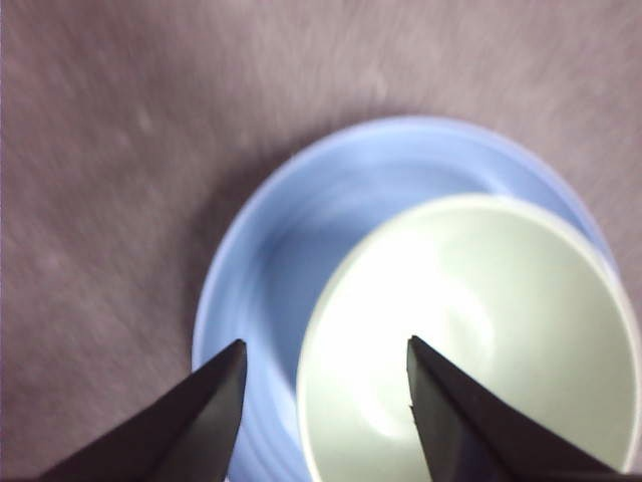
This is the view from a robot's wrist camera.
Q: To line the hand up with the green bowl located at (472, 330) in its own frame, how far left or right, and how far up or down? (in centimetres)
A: It's 6.9cm right and 4.7cm down.
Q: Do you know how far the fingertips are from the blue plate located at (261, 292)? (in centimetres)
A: I'd put it at 8.0cm.
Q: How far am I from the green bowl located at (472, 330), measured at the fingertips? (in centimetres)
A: I estimate 12.1cm.
